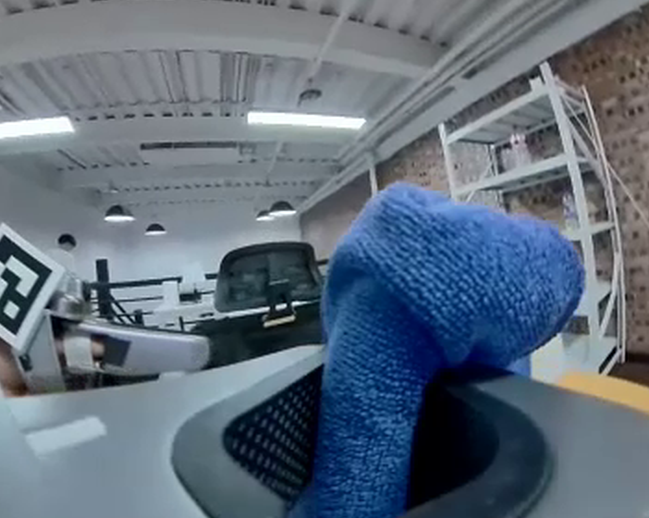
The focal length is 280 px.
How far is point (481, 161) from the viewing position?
2.33 metres

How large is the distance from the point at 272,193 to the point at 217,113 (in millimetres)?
1963

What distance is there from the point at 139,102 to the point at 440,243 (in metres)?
3.88

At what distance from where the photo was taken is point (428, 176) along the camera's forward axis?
10.239ft

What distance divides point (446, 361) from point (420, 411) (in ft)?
0.07

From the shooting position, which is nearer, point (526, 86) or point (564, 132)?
point (564, 132)

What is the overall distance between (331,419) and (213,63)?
307.5 cm

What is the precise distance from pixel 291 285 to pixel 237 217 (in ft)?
14.38

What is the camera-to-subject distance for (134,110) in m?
2.84

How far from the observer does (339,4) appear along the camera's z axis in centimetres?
165.3

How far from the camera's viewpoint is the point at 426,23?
1805 millimetres

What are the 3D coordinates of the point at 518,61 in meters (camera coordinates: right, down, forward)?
(1.590, -1.611, 1.611)

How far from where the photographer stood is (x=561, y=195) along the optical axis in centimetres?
162.1

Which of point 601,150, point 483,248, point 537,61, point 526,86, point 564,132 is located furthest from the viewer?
point 526,86

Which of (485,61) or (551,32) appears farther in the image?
(485,61)

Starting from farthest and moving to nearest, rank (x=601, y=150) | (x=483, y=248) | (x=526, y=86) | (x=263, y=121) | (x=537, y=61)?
(x=263, y=121) → (x=526, y=86) → (x=537, y=61) → (x=601, y=150) → (x=483, y=248)

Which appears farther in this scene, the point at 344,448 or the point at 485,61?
the point at 485,61

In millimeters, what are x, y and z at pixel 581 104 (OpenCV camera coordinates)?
(1716, -991, 1212)

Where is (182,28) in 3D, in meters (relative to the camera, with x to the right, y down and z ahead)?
(-1.047, -1.509, 1.456)

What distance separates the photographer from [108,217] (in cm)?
416.0

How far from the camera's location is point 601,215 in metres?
1.31

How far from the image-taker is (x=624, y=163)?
112.1 cm

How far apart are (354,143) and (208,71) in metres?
2.24
